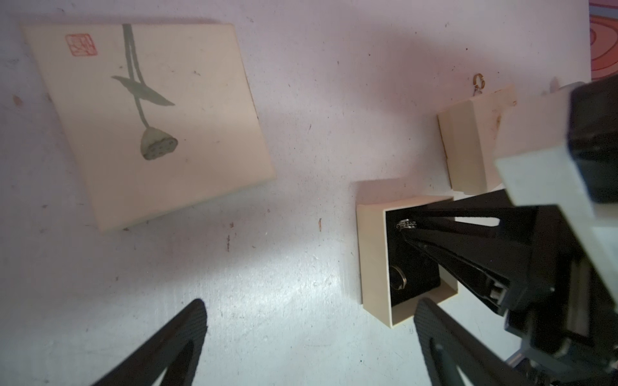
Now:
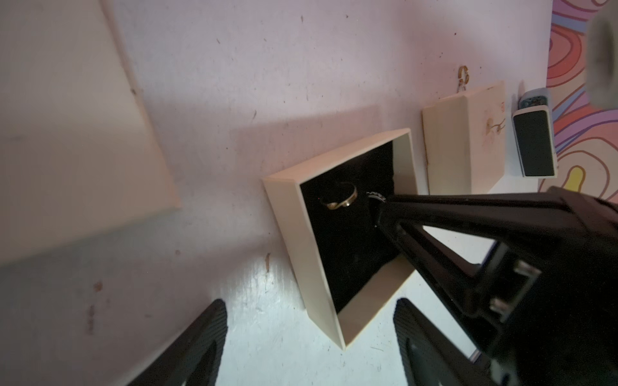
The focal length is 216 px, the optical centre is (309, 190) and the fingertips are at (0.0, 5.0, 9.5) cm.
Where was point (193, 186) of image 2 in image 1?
[277, 171]
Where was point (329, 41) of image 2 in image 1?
[356, 74]
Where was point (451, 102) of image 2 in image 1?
[459, 106]
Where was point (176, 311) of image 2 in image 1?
[267, 247]
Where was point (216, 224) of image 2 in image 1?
[288, 195]
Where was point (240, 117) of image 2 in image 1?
[302, 129]
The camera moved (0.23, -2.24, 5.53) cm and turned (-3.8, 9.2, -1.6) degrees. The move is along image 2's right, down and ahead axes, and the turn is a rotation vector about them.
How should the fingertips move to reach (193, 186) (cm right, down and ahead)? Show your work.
Same point in image 1: (277, 171)
Lens distortion: small
Without the rotation = (277, 171) rotated by (3.8, -9.2, 1.6) degrees = (241, 154)
Disparity in x = 241 − 193 = 48 px
Pixels from centre = 241 − 309 = -68 px
Depth = (focal length × move right − pixels from centre × move ahead) / disparity = (216 × 0.23 − (-68) × 5.53) / 48 = (49.68 − (-376.04)) / 48 = 425.72 / 48 = 8.9 cm
Right of the camera = (x − centre x) × depth / focal length = (193 − 309) × 8.9 / 216 = -4.8 cm
Down from the camera = (y − centre y) × depth / focal length = (186 − 190) × 8.9 / 216 = -0.2 cm
Offset = (right, down, depth) − fingertips = (-4.8, -0.2, 8.9) − (0.0, 5.0, 9.5) = (-4.8, -5.2, -0.6) cm
Between the fingers? no
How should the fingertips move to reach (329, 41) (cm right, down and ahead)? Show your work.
Same point in image 1: (356, 74)
Lens distortion: small
Without the rotation = (356, 74) rotated by (3.8, -9.2, 1.6) degrees = (325, 59)
Disparity in y = 59 − 41 = 18 px
Pixels from centre = 59 − 190 = -131 px
Depth = (focal length × move down − pixels from centre × move ahead) / disparity = (216 × (-2.24) − (-131) × 5.53) / 18 = (-483.84 − (-724.43)) / 18 = 240.59 / 18 = 13.4 cm
Right of the camera ≈ 1.2 cm
Down from the camera ≈ -8.6 cm
Offset = (right, down, depth) − fingertips = (1.2, -8.6, 13.4) − (0.0, 5.0, 9.5) = (1.2, -13.6, 3.9) cm
Between the fingers? no
